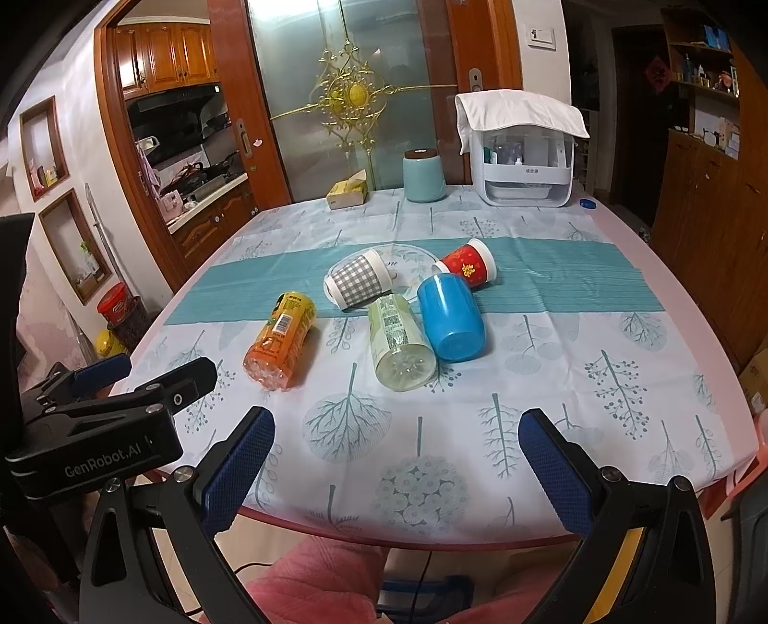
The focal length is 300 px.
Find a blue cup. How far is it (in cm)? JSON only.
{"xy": [454, 328], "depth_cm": 32.5}
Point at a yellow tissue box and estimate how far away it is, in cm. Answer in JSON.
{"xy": [350, 191], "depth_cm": 77.8}
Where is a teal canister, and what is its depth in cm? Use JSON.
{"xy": [422, 165], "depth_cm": 67.9}
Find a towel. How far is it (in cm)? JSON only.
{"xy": [497, 109], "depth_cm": 50.6}
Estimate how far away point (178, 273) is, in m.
1.245
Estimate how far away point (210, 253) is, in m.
1.551
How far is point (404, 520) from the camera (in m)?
0.232
